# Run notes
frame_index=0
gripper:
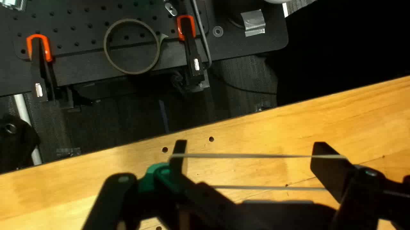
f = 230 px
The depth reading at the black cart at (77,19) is 427 mm.
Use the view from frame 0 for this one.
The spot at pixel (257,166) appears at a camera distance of 412 mm.
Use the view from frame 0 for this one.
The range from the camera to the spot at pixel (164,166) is 118 mm.
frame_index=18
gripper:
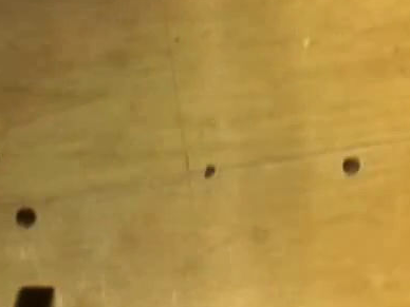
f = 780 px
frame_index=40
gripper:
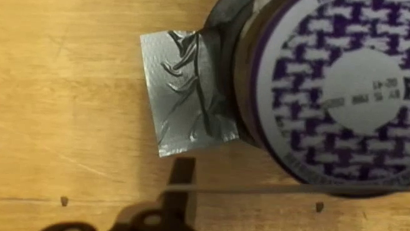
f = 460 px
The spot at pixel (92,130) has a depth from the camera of 274 mm.
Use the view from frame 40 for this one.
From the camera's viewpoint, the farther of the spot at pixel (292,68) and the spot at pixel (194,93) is the spot at pixel (194,93).
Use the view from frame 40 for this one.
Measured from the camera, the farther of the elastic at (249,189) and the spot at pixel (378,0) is the elastic at (249,189).
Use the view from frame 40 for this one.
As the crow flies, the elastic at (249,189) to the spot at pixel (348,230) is 68 mm.
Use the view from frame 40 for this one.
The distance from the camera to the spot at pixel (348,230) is 277 mm.
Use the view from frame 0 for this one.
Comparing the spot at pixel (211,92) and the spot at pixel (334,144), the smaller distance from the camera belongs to the spot at pixel (334,144).
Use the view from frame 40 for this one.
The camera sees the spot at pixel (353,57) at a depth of 132 mm.
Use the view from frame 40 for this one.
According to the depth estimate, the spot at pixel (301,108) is 137 mm from the camera.
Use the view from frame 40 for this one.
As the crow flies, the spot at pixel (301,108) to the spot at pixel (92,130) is 167 mm.
